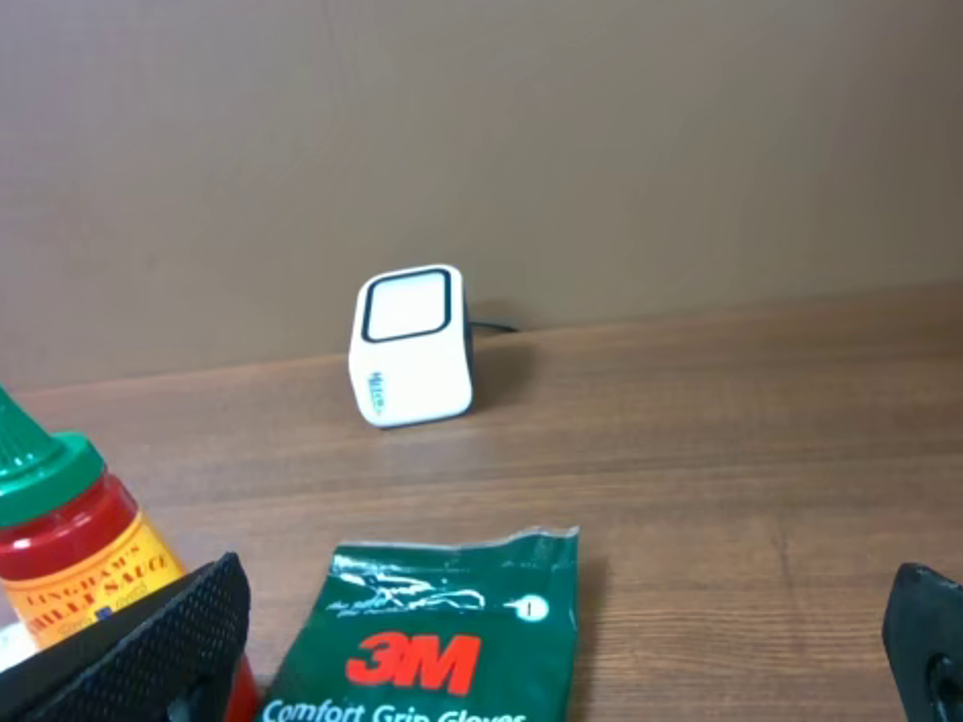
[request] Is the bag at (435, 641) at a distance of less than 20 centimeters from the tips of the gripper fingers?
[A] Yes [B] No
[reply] B
